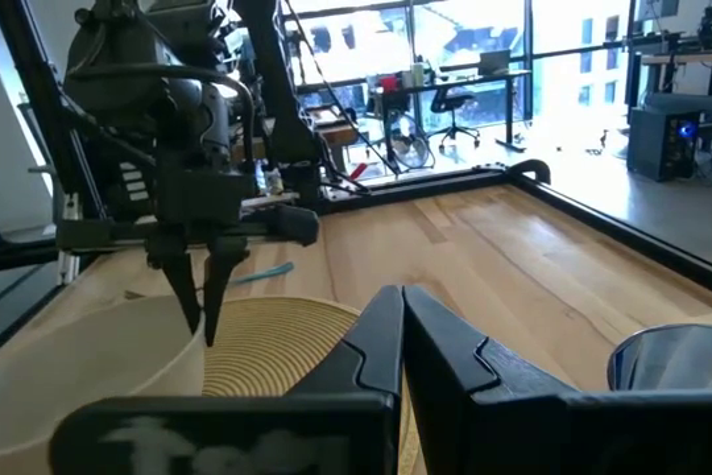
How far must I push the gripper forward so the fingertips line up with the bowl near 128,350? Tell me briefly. Still 8.3 in.
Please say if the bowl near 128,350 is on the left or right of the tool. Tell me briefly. Left.
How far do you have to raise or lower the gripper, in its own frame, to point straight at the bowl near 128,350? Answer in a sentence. Move 6.5 in down.
